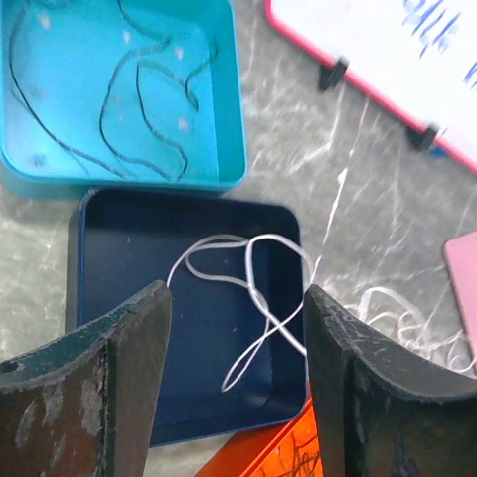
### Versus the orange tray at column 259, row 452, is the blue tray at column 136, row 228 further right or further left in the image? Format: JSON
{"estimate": "left"}

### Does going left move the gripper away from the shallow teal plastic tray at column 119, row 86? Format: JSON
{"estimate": false}

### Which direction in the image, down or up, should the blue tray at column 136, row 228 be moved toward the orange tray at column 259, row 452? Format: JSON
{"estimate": "down"}

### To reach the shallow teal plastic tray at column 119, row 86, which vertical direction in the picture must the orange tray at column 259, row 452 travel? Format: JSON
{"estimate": "up"}

